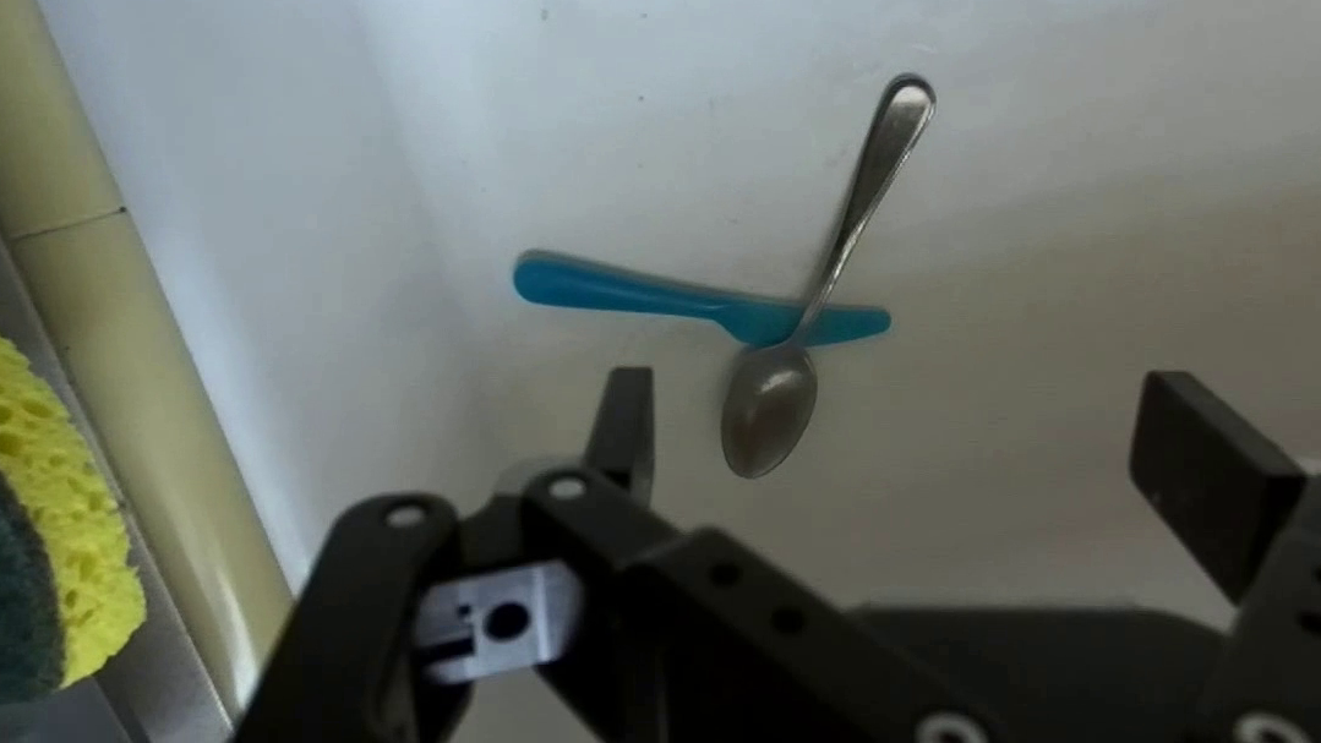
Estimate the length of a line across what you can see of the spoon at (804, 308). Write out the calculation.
Actual size ≈ 19.5 cm
Endpoints: (739, 475), (897, 77)
Apparent size = sqrt((897 - 739)^2 + (475 - 77)^2) = 428 px
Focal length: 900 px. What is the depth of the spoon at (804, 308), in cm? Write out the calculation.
Depth = focal length * actual size / apparent size = 900 * 19.5 / 428 = 41.0 cm
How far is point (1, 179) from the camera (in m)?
0.22
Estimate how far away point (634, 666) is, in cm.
9.8
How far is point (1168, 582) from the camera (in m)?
0.47
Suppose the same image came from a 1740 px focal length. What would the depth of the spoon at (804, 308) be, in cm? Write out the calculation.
Depth = focal length * actual size / apparent size = 1740 * 19.5 / 428 = 79.3 cm
